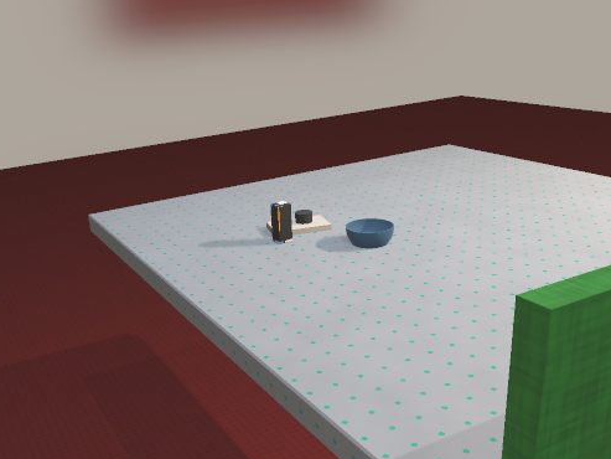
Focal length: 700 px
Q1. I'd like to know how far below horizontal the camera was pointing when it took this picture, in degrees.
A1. 18°

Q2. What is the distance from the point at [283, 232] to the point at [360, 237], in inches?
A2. 4.1 inches

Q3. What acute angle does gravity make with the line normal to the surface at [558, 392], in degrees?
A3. 90°

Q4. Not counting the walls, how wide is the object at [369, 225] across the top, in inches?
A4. 2.3 inches

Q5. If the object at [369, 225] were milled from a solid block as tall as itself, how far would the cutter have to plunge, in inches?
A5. 0.8 inches

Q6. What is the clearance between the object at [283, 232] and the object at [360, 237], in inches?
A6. 2.8 inches

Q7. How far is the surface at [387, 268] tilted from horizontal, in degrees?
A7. 0°

